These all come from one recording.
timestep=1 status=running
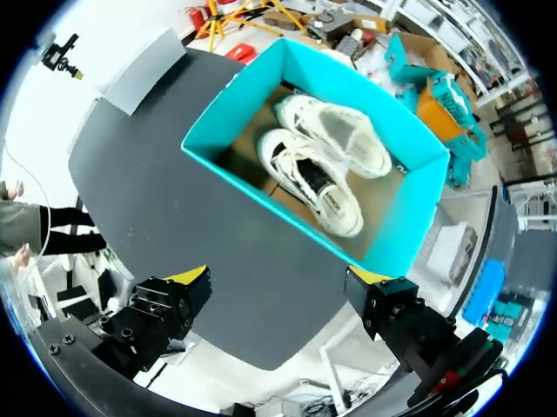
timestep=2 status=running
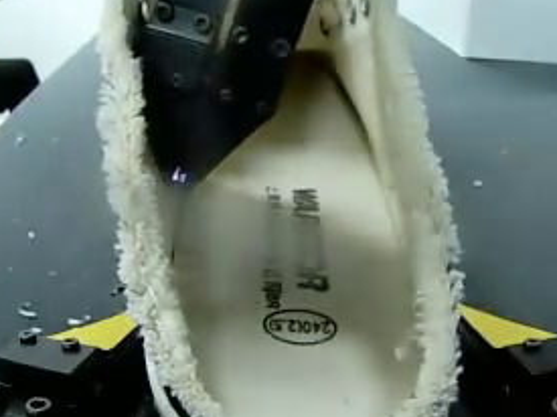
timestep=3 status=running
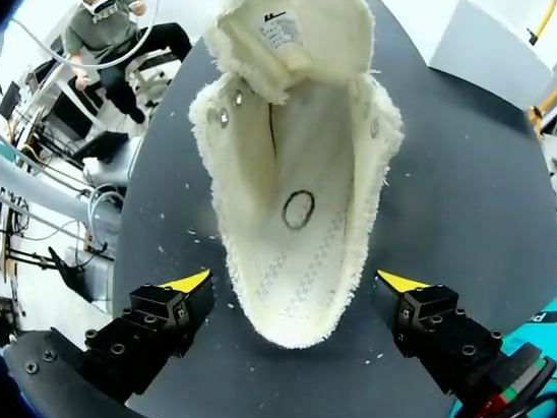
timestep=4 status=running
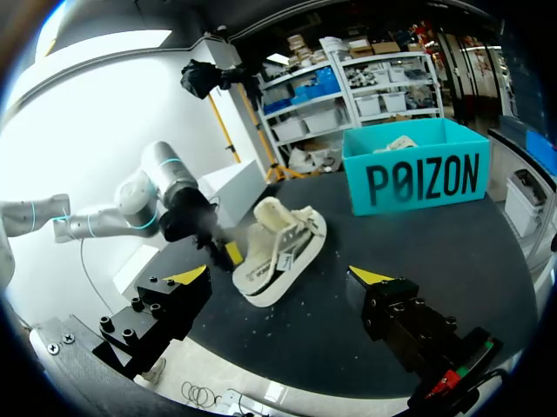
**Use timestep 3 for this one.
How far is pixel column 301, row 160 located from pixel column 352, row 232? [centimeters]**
9.0 cm.

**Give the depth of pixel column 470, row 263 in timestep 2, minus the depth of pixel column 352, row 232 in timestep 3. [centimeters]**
4.7 cm.

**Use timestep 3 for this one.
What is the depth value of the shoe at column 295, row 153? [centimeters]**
17.6 cm.

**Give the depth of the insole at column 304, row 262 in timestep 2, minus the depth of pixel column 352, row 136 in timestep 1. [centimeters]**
-17.2 cm.

